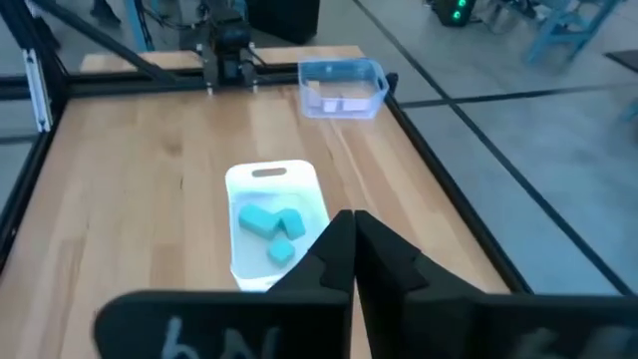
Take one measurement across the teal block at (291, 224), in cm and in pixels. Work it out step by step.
Actual size: about 5.0 cm
Edges: (286, 209), (296, 237)
Apparent size = sqrt((296 - 286)^2 + (237 - 209)^2) = 30 px
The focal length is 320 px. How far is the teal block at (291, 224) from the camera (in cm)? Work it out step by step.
Distance from the camera = focal length * actual size / apparent size = 320 * 5.0 / 30 = 53.3 cm
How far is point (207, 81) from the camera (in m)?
0.764
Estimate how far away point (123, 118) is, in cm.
68.5
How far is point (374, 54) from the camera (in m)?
2.974
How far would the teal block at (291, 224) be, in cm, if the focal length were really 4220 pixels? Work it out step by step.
Distance from the camera = focal length * actual size / apparent size = 4220 * 5.0 / 30 = 703.3 cm
